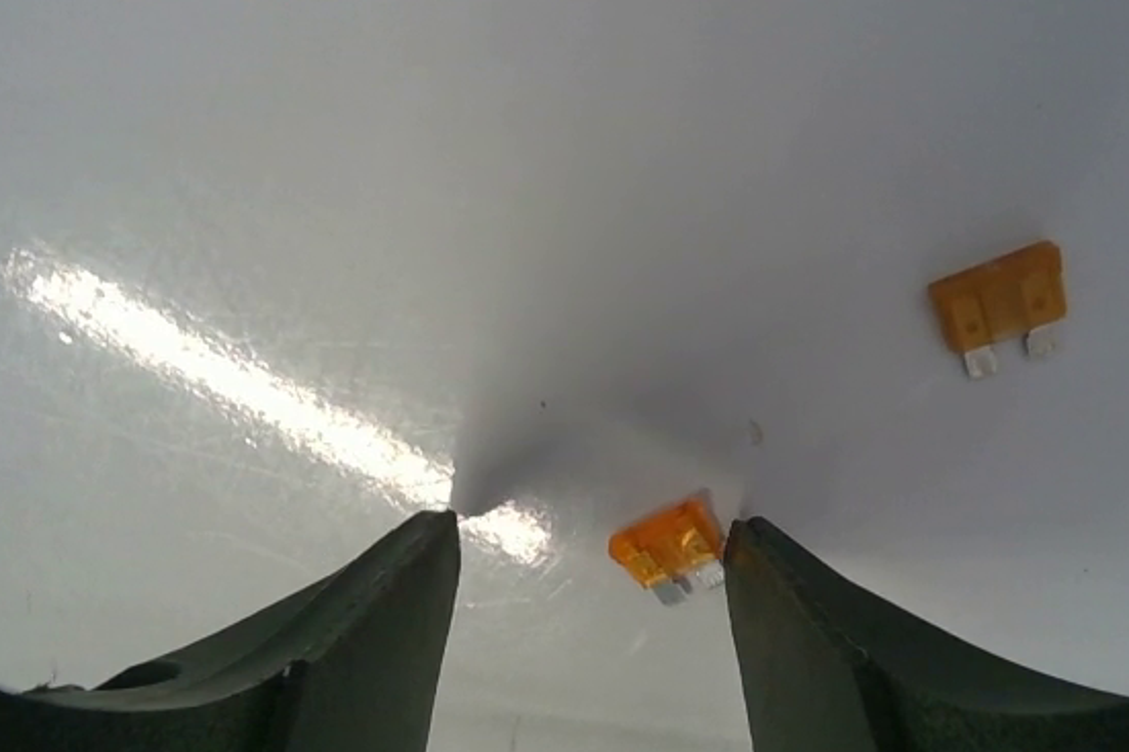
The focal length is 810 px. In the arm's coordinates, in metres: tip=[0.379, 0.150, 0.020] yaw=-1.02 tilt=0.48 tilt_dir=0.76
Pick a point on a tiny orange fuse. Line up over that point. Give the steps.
Tiny orange fuse: at (671, 550)
Going straight down, the gripper lands at: (580, 515)
Offset right in the image ~ 0.018 m
Offset up in the image ~ -0.005 m
Image right, in the arm's axes = (cos(yaw), sin(yaw)) = (cos(-1.02), sin(-1.02)) = (0.523, -0.852)
Image up, in the arm's axes = (-sin(yaw), cos(yaw)) = (0.852, 0.523)
Move = offset right * image right + offset up * image up = 0.018 * (0.523, -0.852) + (-0.005) * (0.852, 0.523) = (0.005, -0.018) m
Goal = tip + move = (0.379, 0.150) + (0.005, -0.018) = (0.384, 0.132) m
Length of the move = sqrt(0.005**2 + (-0.018)**2) = 0.019 m
Already lined up (within 0.02 m)? 0.019 < 0.02, so yes
